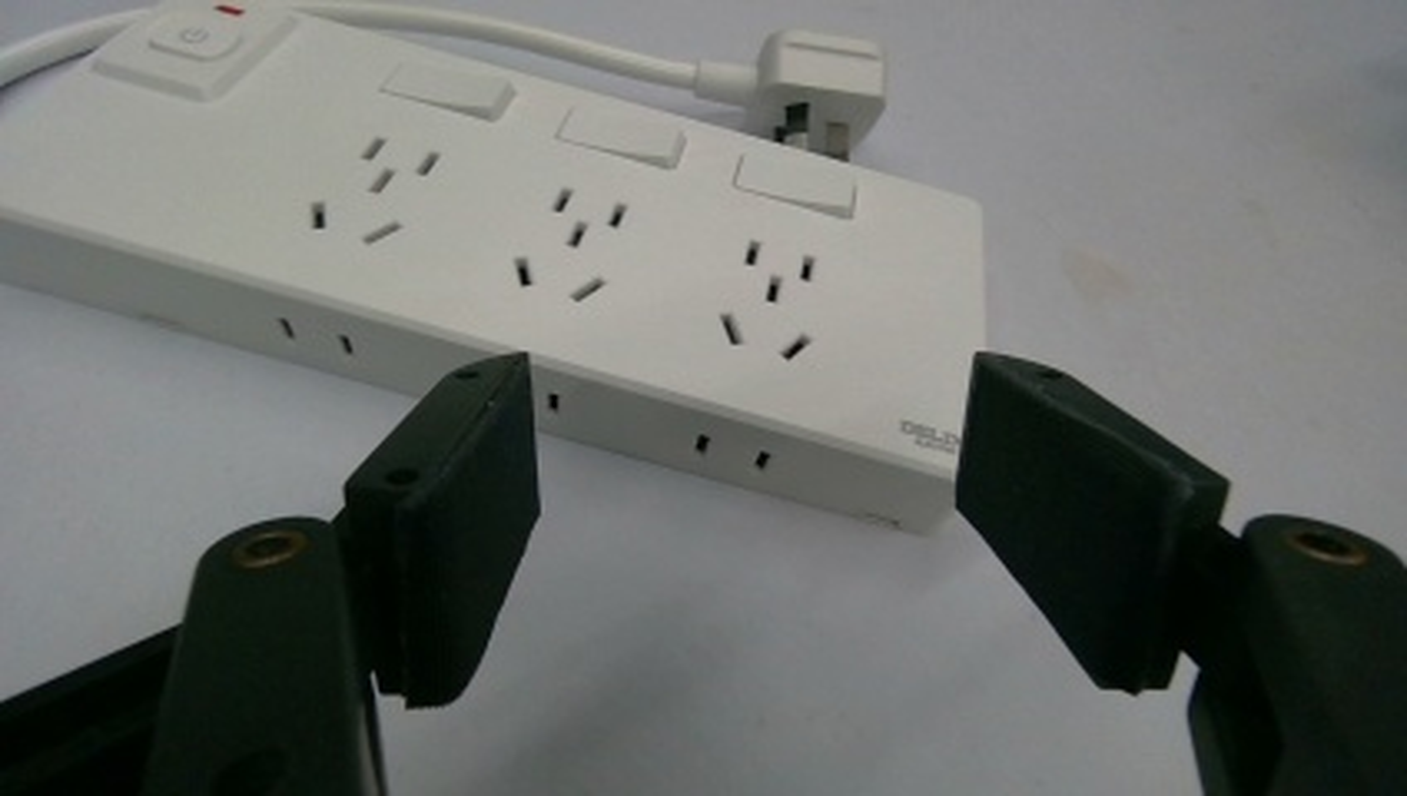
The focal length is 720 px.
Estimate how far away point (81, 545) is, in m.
0.127
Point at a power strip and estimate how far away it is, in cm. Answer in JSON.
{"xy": [363, 207], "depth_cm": 15.0}
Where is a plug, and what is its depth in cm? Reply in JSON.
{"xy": [808, 91], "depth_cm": 19.3}
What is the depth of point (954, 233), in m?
0.175
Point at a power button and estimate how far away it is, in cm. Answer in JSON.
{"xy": [197, 38], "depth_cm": 16.7}
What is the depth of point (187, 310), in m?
0.147
